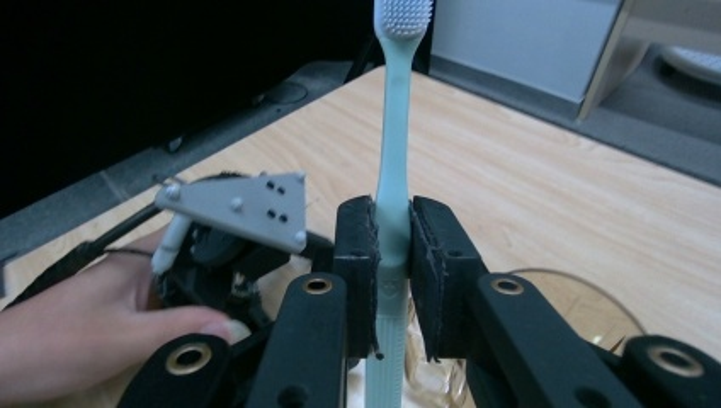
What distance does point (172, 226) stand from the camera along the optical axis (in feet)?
0.636

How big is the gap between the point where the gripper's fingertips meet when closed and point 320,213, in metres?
0.251

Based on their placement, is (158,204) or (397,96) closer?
(397,96)

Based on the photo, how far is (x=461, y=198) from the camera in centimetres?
36.0

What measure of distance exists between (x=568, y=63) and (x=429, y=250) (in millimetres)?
1570

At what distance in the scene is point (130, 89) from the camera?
118.3 centimetres

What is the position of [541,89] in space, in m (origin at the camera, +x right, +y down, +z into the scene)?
(0.728, -0.459, 1.473)

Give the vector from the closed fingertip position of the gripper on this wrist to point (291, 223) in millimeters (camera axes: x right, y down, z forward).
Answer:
(-43, 3, 76)

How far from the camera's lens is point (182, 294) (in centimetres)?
20.1

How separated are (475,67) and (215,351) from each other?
5.760 feet

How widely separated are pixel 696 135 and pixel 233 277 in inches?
67.47

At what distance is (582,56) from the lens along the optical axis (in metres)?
1.311

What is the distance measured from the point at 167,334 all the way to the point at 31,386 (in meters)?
0.084

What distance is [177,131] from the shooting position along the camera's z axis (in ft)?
4.547

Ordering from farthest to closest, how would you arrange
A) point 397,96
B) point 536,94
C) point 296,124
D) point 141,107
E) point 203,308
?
point 536,94 → point 141,107 → point 296,124 → point 203,308 → point 397,96

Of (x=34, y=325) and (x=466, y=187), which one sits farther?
(x=466, y=187)

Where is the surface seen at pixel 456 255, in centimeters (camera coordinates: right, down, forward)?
(2.0, 1.1, 7.7)

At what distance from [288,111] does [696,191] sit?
4.902 ft

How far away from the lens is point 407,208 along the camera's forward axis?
0.321ft

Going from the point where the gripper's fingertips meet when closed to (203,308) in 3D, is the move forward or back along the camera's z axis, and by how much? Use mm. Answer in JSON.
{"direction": "forward", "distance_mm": 86}

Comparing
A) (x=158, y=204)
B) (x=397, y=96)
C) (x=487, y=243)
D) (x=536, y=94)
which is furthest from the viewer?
(x=536, y=94)

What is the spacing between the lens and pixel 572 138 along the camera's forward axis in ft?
1.351

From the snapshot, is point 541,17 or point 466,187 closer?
point 466,187

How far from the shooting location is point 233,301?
8.30 inches

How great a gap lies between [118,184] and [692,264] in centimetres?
156.7

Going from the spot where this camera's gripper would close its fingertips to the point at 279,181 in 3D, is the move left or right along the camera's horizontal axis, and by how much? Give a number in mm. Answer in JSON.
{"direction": "left", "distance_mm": 53}

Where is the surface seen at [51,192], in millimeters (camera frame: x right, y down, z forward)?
(-1006, -35, 1198)
